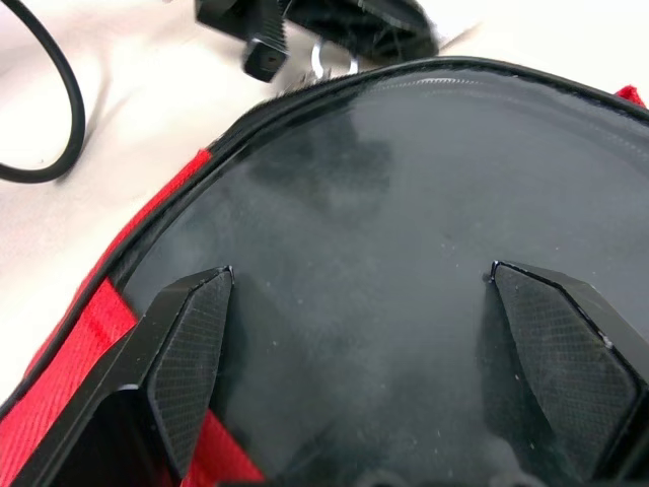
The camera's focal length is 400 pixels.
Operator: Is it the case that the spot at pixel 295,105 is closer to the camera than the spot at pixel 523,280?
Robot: nope
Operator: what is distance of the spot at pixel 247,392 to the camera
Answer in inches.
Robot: Roughly 3.6 inches.
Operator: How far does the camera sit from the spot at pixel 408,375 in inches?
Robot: 3.8 inches.
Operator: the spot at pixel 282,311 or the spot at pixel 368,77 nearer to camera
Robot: the spot at pixel 282,311
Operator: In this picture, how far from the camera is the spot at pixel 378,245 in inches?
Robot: About 4.5 inches from the camera.
